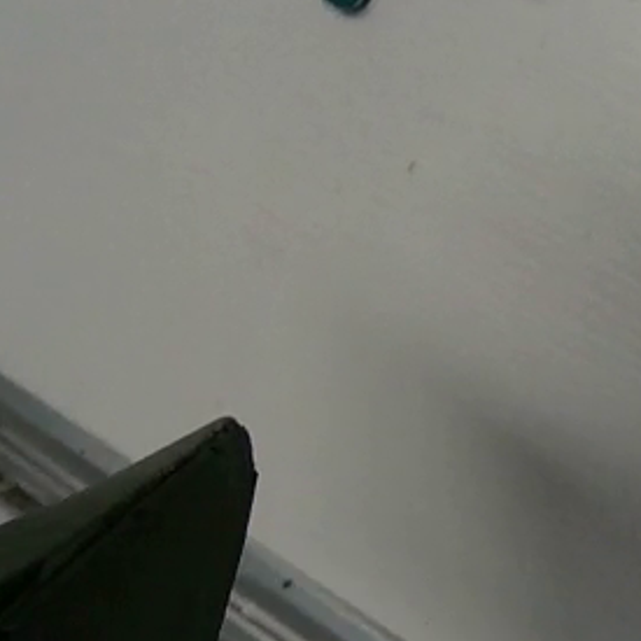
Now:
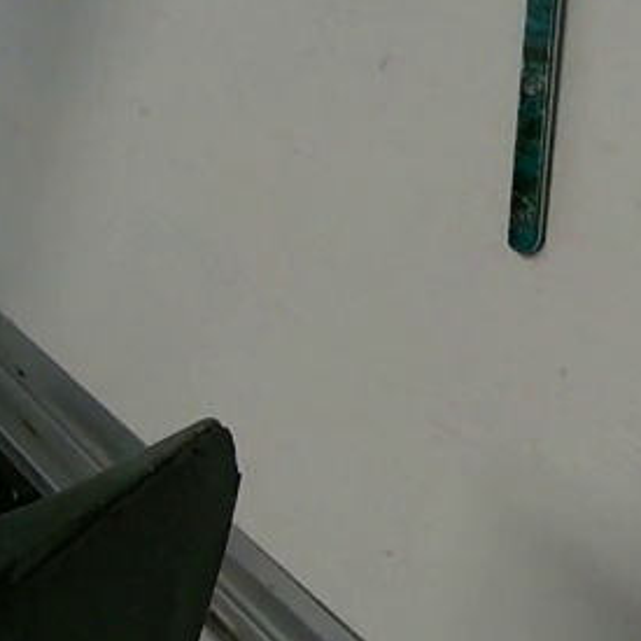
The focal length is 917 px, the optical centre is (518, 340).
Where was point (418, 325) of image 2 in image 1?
[215, 116]
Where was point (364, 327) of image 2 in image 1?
[144, 123]
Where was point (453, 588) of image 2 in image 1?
[303, 440]
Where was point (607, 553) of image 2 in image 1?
[485, 388]
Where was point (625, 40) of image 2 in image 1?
out of view
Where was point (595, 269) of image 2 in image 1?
[443, 26]
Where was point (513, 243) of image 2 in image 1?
out of view
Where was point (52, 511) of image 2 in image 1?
on the gripper
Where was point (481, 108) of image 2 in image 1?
out of view
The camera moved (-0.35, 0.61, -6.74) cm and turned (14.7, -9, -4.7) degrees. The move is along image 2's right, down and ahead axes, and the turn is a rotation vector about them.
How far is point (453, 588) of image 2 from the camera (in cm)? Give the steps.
Same point in image 1: (303, 440)
Lens distortion: small
Corrected for the turn = (303, 440) rotated by (-14.7, 9, 4.7) degrees = (425, 672)
Parallax in y = 672 - 588 = 84 px
Pixels from centre = 672 - 340 = 332 px
Depth = (focal length * move down - pixels from centre * move ahead) / parallax = (917 * 0.61 - 332 * (-6.74)) / 84 = (559.37 - (-2237.68)) / 84 = 2797.05 / 84 = 33.3 cm
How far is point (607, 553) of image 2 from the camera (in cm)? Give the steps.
Same point in image 1: (485, 388)
Lens distortion: small
Corrected for the turn = (485, 388) rotated by (-14.7, 9, 4.7) degrees = (618, 637)
Parallax in y = 637 - 553 = 84 px
Pixels from centre = 637 - 340 = 297 px
Depth = (focal length * move down - pixels from centre * move ahead) / parallax = (917 * 0.61 - 297 * (-6.74)) / 84 = (559.37 - (-2001.78)) / 84 = 2561.15 / 84 = 30.5 cm
